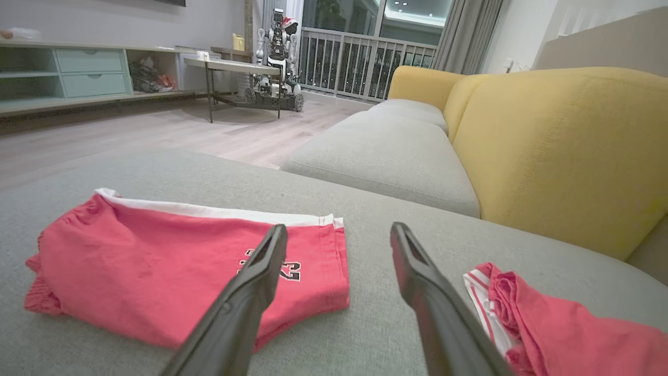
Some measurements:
What distance is the point at (310, 61) from the camera at?
~426 cm
Compute the depth of the point at (54, 296) in camera coordinates.
~21 cm
Depth reading at the point at (470, 30)?
~322 cm
what depth is the point at (281, 32) at
~286 cm
please estimate depth for the point at (365, 19)
~380 cm
closest to cam between the point at (317, 79) and the point at (51, 57)?
The point at (51, 57)
